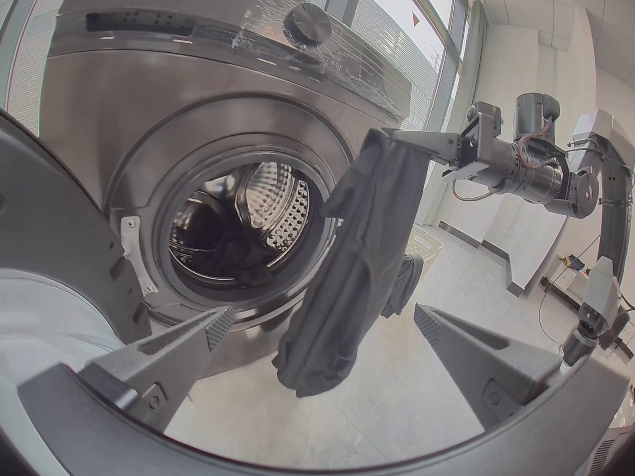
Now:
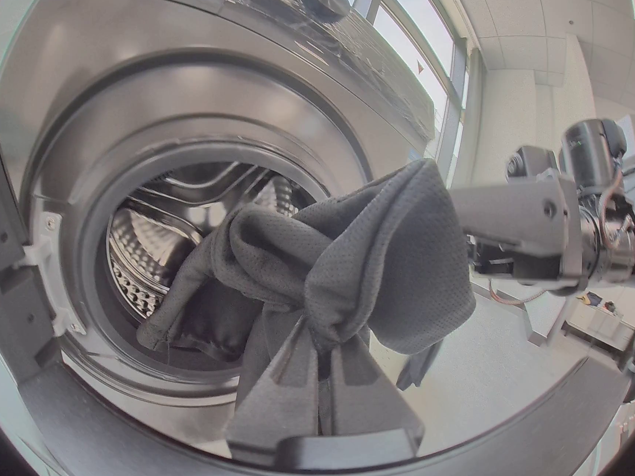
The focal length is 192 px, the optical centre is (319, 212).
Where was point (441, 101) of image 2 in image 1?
[438, 49]
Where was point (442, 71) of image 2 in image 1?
[439, 23]
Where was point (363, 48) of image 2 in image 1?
[342, 58]
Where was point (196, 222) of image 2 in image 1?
[212, 191]
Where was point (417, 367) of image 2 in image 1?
[396, 298]
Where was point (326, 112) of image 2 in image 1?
[314, 117]
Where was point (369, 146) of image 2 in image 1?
[348, 134]
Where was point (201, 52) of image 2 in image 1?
[221, 94]
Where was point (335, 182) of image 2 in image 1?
[324, 163]
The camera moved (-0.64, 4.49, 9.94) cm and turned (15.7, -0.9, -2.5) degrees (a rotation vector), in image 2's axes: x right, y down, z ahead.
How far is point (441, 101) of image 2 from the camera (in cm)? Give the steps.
Same point in image 1: (438, 49)
Lens distortion: too large to triangulate
Depth ≈ 159.7 cm
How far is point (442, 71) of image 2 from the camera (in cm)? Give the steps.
Same point in image 1: (439, 23)
Lens distortion: too large to triangulate
Depth ≈ 142.7 cm
